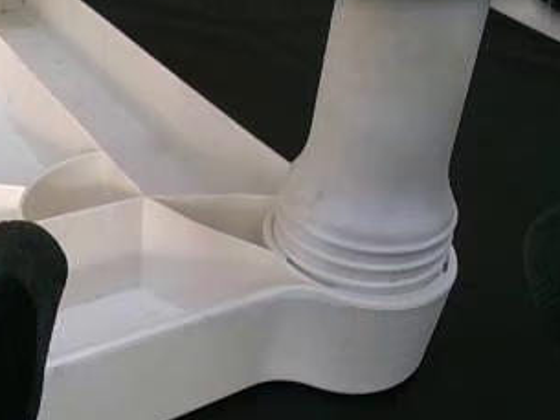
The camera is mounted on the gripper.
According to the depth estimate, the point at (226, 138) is 29 cm from the camera.
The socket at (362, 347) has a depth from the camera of 21 cm.
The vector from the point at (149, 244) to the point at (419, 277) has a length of 8 cm.
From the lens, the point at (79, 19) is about 37 cm away.
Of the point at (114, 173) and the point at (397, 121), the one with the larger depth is the point at (114, 173).
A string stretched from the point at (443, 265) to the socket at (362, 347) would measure 3 cm.
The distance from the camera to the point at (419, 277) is 21 cm.
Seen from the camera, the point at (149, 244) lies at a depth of 23 cm.
